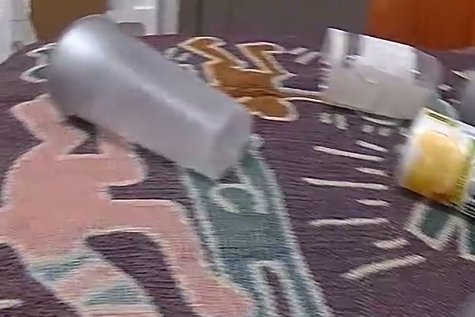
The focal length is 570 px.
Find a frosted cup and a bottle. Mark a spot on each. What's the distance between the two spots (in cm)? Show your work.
Frosted cup: pixel (106, 78), depth ≈ 40.1 cm
Bottle: pixel (451, 161), depth ≈ 37.4 cm
Gap in the image plane ≈ 25.0 cm
Depth gap = 40.1 - 37.4 = 2.7 cm
Straight-line distance = √(gap in the image plane² + depth gap²) = √(25.0² + 2.7²) = 25.1 cm
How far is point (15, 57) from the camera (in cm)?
55.6
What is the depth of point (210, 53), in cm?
57.5
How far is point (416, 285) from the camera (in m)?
0.342
